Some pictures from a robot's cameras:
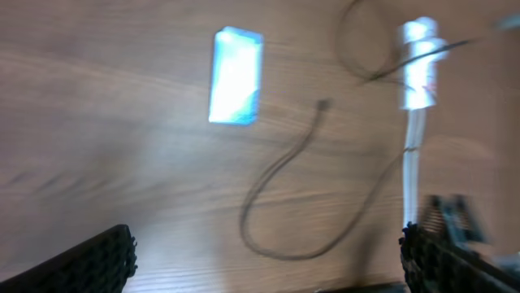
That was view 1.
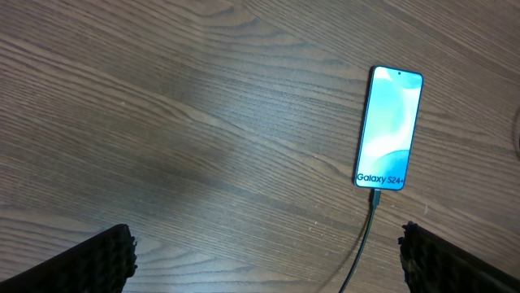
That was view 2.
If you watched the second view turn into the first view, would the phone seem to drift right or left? left
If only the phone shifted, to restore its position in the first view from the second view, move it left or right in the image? left
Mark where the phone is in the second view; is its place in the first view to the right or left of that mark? left
